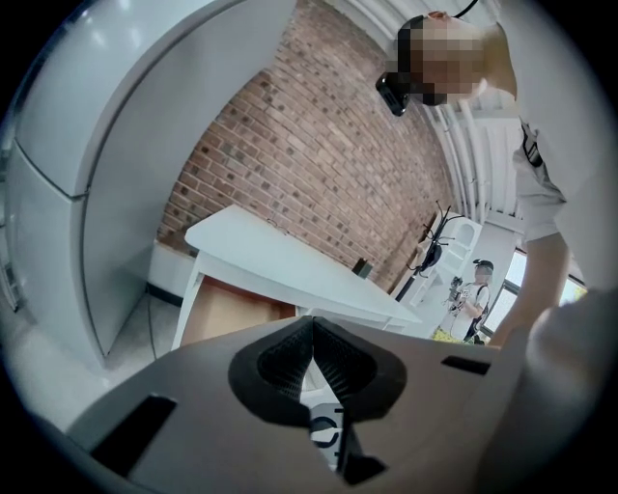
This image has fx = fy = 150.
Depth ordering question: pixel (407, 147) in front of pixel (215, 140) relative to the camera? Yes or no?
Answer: No
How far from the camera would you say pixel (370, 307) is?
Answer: 478 millimeters
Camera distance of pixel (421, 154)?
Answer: 1105 millimeters
